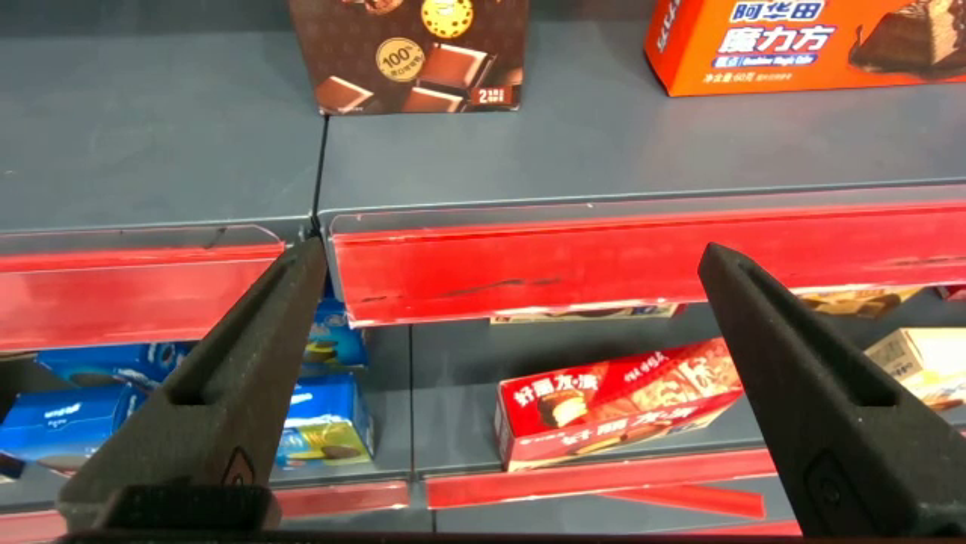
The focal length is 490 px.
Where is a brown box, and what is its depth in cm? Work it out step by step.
Position in the image: (403, 55)
Edges: (305, 57), (522, 57)
Size in the image = 522 - 305 = 217 px
Actual size ≈ 8.9 cm
Distance from the camera = focal length × actual size / size in the image = 490 × 8.9 / 217 = 20.1 cm
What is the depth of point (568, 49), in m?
0.254
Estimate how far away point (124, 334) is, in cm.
20.1
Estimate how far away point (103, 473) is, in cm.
6.4
